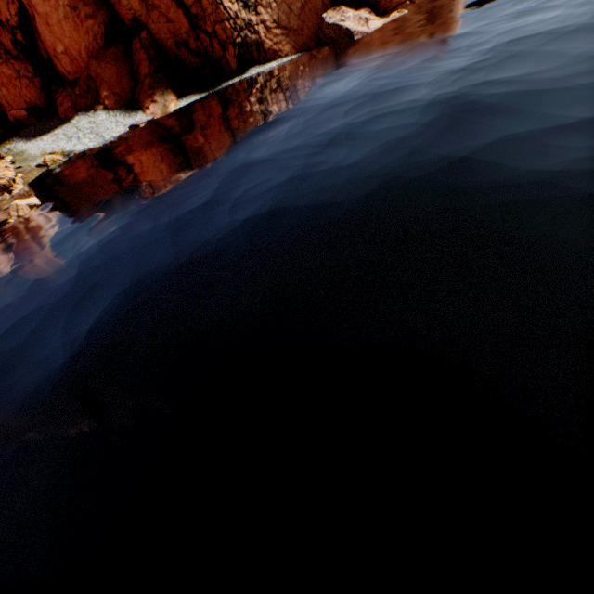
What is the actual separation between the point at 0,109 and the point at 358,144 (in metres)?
59.2

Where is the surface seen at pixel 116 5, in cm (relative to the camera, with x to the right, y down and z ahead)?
(-2048, -3311, 3369)

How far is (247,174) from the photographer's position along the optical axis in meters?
15.8

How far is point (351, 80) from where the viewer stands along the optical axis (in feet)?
73.5

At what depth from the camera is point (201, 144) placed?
71.8 ft

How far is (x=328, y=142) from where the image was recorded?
51.5 ft

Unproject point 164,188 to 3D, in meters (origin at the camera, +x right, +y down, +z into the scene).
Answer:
(-7.85, -6.42, 17.62)

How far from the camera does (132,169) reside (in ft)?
73.5

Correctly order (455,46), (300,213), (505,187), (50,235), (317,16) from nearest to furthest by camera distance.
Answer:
(505,187), (300,213), (50,235), (455,46), (317,16)

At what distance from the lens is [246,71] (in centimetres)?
3628

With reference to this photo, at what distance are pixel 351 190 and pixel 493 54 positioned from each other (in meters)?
15.4

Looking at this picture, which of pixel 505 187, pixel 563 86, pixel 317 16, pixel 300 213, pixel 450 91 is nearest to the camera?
pixel 505 187

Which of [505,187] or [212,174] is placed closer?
[505,187]

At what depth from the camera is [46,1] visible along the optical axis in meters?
34.3

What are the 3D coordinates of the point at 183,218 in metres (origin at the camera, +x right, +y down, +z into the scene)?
(-5.46, -3.76, 14.26)

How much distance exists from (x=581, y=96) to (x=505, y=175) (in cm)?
641

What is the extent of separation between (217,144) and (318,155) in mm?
9607

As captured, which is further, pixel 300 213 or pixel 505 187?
pixel 300 213

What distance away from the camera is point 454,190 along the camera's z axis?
33.0 ft

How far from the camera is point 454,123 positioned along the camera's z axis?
13.2 meters

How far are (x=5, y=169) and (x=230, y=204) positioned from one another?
29361 millimetres

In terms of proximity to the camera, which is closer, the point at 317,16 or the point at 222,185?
the point at 222,185

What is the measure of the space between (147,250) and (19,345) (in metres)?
5.70
